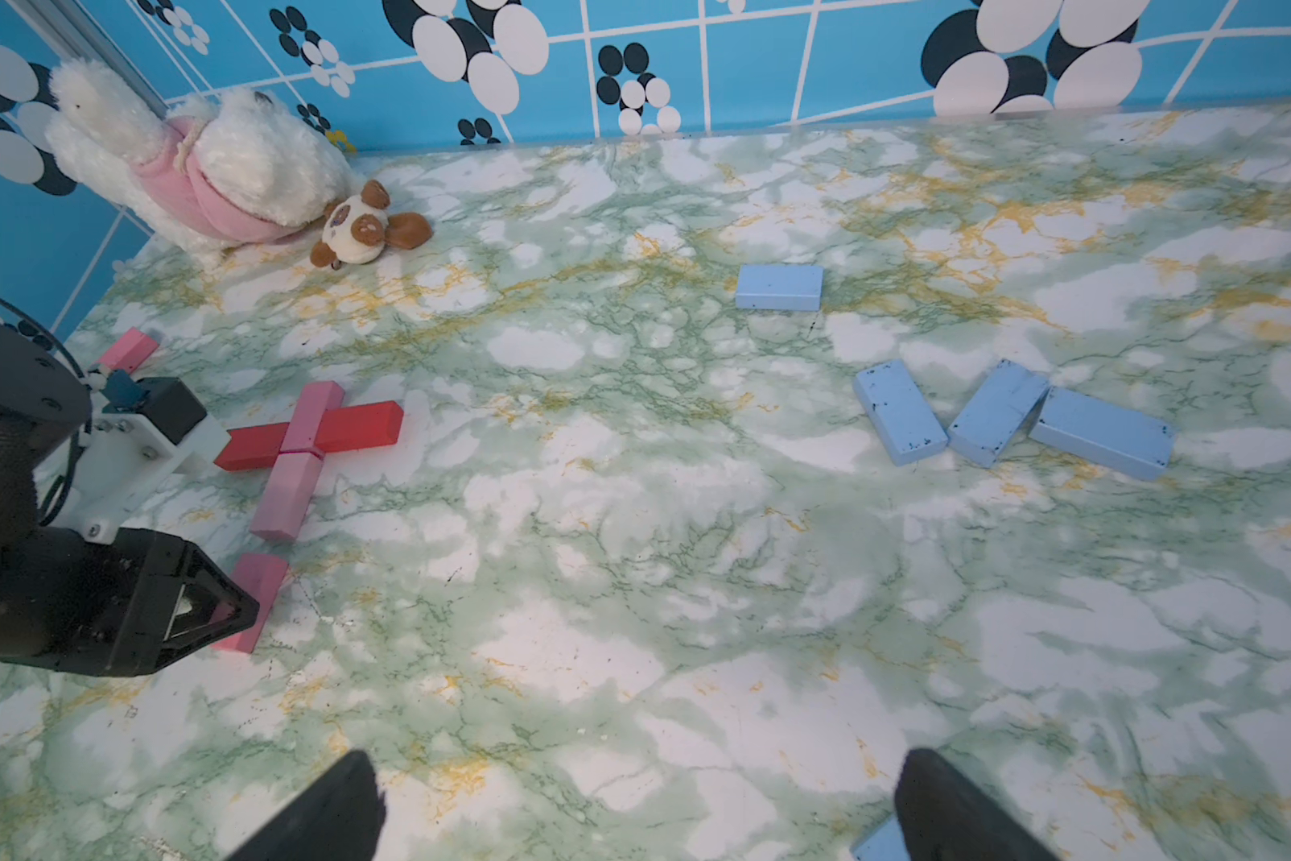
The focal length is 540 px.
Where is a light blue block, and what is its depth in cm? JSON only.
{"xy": [1090, 428], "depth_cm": 30.1}
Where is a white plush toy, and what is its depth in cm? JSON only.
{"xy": [233, 175], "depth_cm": 46.4}
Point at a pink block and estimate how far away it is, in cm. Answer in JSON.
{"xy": [291, 485], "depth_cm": 39.8}
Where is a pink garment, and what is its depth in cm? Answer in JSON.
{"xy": [184, 192], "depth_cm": 48.2}
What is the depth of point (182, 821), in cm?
30.9
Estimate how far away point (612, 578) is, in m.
0.327
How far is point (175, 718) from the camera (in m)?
0.339
